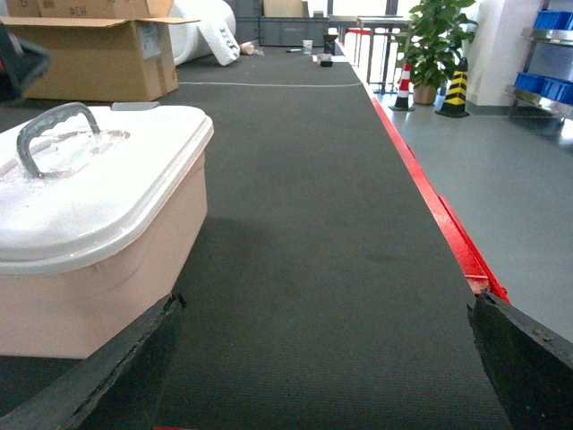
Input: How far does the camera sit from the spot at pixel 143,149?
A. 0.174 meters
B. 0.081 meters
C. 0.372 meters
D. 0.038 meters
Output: C
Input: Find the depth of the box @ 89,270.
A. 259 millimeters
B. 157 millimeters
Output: A
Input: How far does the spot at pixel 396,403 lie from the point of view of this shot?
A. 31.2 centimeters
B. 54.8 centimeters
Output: A
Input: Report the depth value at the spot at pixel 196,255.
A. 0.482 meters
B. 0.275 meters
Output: A
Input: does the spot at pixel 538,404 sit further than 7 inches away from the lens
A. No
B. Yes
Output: A
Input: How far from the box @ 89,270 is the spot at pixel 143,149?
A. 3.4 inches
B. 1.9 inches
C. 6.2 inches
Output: C
